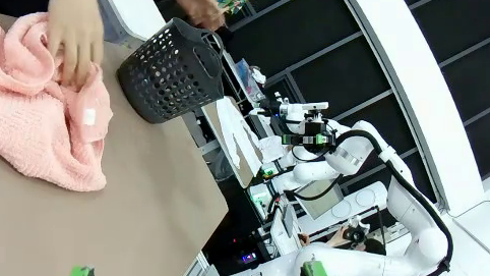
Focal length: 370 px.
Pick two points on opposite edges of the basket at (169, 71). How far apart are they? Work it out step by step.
Actual size ≈ 21.2 cm
Edges: (156, 33), (189, 111)
Size in the image = sqrt((189 - 156)^2 + (111 - 33)^2) = 85 px
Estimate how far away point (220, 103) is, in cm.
231.2
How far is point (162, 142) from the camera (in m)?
0.959
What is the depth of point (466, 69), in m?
3.448
